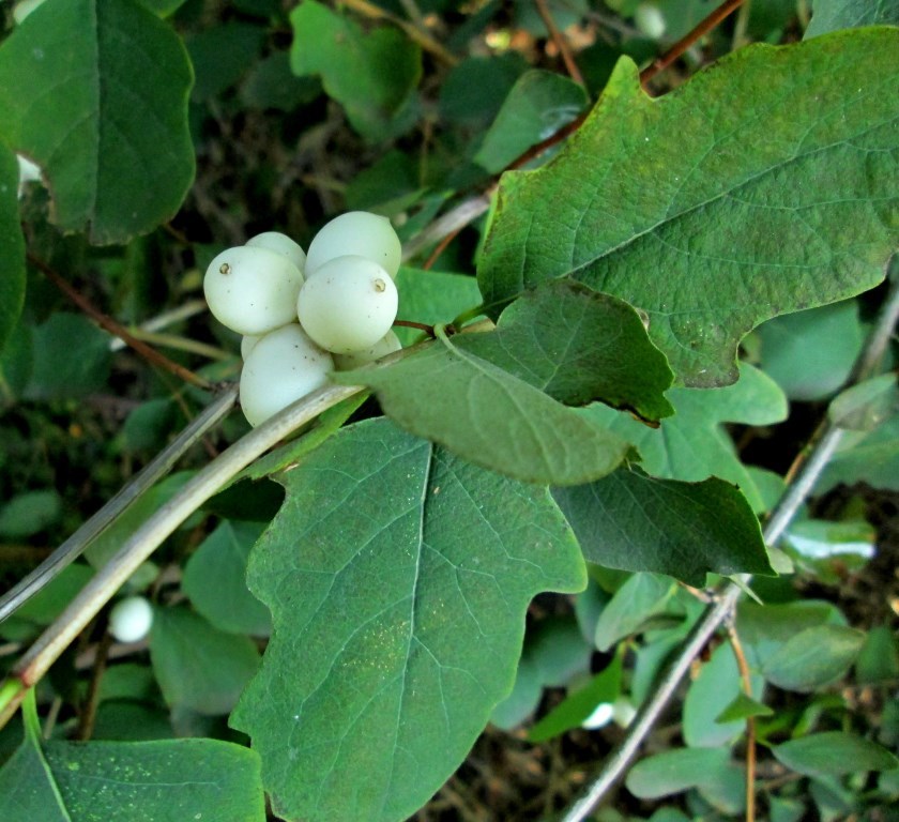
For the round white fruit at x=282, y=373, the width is 0.4 inches.
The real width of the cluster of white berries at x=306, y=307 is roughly 0.9 inches.
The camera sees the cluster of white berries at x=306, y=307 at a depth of 5.4 inches.
